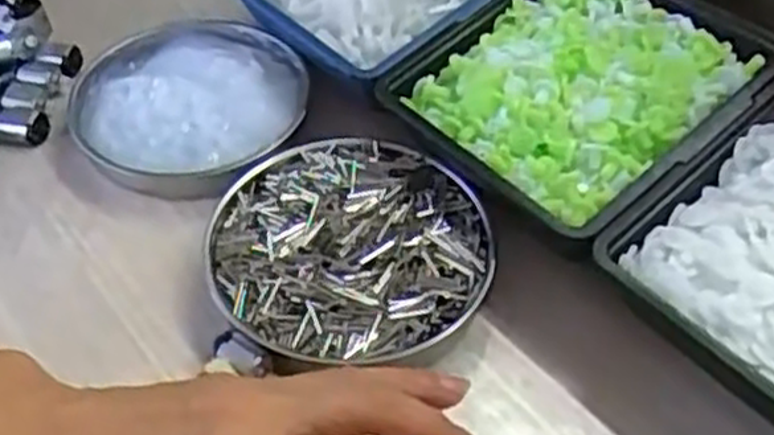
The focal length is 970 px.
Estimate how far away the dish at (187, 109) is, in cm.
55.9
